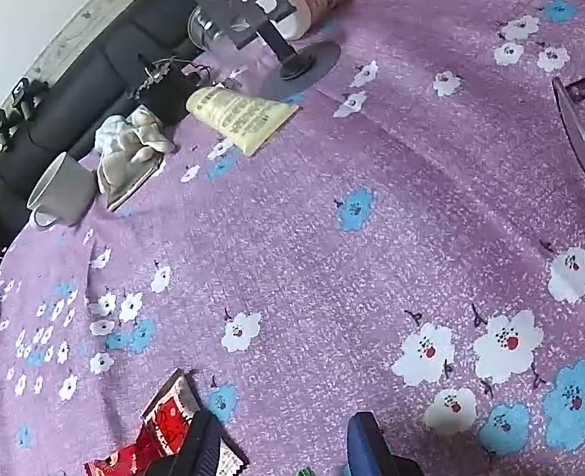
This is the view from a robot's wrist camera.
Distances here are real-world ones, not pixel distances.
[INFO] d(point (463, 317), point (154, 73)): 40.9 centimeters
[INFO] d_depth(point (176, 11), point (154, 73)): 76.7 centimeters
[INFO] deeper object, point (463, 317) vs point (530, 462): point (463, 317)
